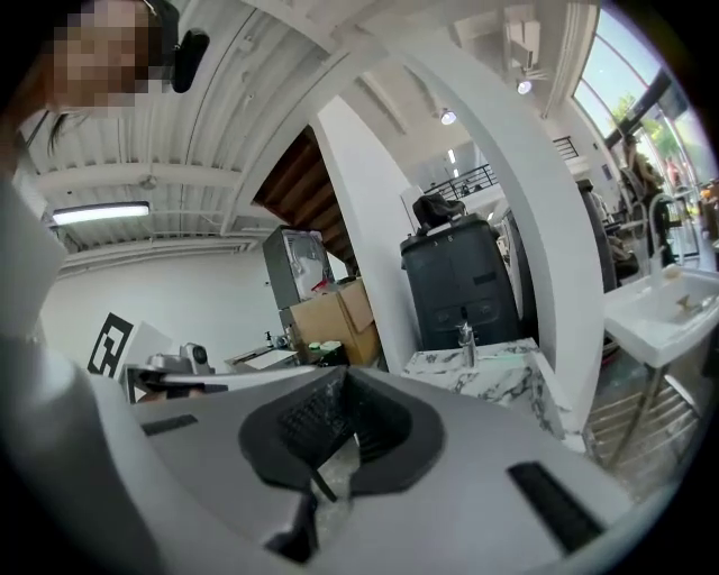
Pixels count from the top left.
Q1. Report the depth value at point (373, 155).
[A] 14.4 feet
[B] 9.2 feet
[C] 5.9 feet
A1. C

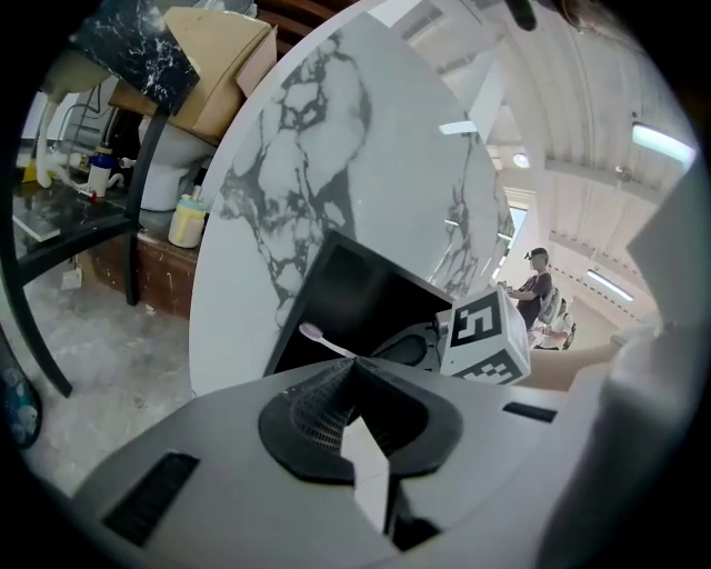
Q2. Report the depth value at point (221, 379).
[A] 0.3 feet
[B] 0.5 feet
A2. B

